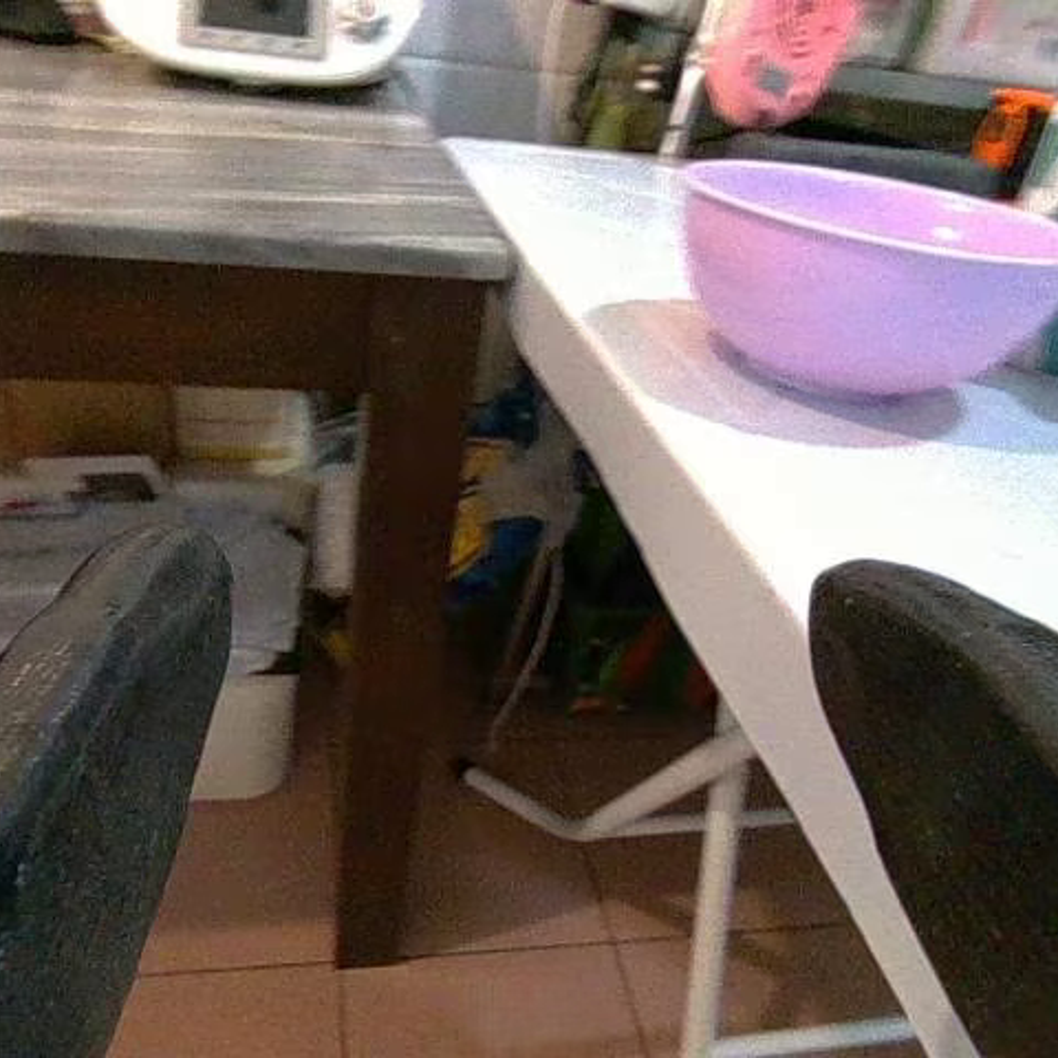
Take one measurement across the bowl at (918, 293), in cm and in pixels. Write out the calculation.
Actual span: about 12.2 cm
Opposite edges: (687, 260), (1056, 313)
Span in pixels = sqrt((1056 - 687)^2 + (313 - 260)^2) = 373 px
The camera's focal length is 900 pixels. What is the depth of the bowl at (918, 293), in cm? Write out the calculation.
Distance = focal length * actual span / span in pixels = 900 * 12.2 / 373 = 29.4 cm
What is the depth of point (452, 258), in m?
0.45
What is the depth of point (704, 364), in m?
0.35
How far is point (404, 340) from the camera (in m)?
0.48
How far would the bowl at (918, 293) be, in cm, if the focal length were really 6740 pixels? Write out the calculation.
Distance = focal length * actual span / span in pixels = 6740 * 12.2 / 373 = 220.5 cm
